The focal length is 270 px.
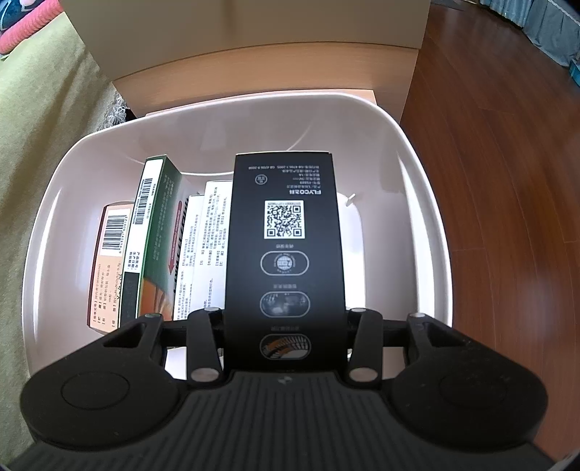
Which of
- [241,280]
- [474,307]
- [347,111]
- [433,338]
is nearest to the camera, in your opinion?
[433,338]

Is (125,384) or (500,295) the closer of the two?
(125,384)

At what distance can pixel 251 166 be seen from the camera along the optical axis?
113 mm

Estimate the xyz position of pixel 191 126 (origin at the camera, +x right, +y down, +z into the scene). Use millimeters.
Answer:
(-74, -87, 194)

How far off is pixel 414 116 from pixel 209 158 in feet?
1.791

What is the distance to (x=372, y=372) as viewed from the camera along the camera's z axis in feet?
0.192

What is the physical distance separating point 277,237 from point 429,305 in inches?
3.34

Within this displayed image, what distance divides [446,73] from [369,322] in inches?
35.10

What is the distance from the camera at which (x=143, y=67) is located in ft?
0.893

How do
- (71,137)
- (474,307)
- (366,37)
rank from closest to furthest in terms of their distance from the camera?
(366,37)
(71,137)
(474,307)

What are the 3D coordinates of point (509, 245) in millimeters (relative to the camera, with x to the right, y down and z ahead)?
(471, 18, 426)

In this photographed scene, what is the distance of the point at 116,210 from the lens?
0.198m

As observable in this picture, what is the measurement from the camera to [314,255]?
100 mm

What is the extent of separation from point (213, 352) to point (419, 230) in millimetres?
117

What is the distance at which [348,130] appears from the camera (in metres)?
0.188

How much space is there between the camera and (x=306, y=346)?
9.0 cm

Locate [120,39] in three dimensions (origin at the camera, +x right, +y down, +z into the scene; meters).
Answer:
(-0.201, -0.241, 0.222)

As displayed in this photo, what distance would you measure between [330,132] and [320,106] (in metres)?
0.024

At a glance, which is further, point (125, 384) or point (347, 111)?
point (347, 111)

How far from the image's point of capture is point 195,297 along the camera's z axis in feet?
0.576

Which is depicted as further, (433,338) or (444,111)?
(444,111)

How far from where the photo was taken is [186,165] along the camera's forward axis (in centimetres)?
23.2
